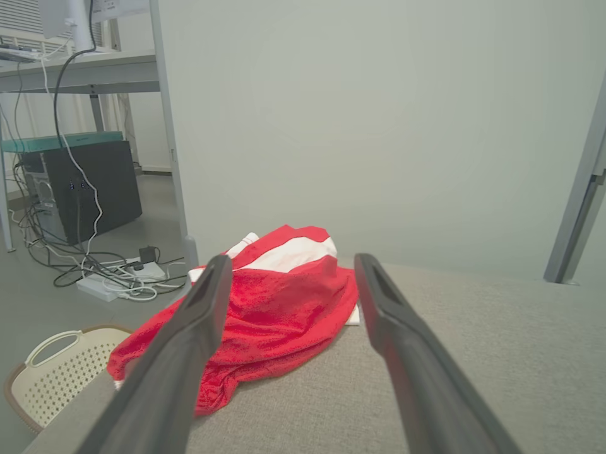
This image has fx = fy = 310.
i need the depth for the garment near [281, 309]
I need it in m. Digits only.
0.295
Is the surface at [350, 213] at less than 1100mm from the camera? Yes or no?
Yes
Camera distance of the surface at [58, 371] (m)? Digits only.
0.624
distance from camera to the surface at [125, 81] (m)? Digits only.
0.926
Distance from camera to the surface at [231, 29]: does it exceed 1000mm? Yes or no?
No
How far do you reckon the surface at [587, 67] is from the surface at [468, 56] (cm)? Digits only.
21.6
